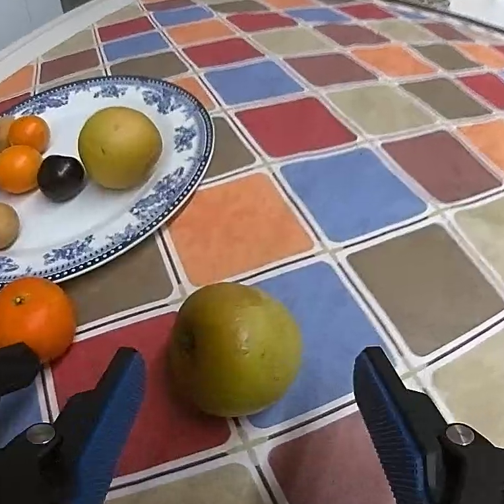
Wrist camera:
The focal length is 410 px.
If this photo were printed as a transparency, would the loose orange at 33,318 appear on the left or right when viewed face-up?
A) left B) right
Answer: A
If the aim is to nudge the loose orange at 33,318 so it ends up further from the large yellow-green fruit at 120,147, should the gripper contact the loose orange at 33,318 on its left or right side from the camera's perspective?
A) right B) left
Answer: A
If a cursor that belongs on the large green fruit at 235,349 sat on the large yellow-green fruit at 120,147 instead, which way would it be off, left or right?
A) right B) left
Answer: B
If the large yellow-green fruit at 120,147 were perfectly sharp in this shot, would any blur on the large green fruit at 235,349 come from it being behind the focus or in front of the focus?
A) in front of the focus B) behind the focus
Answer: A
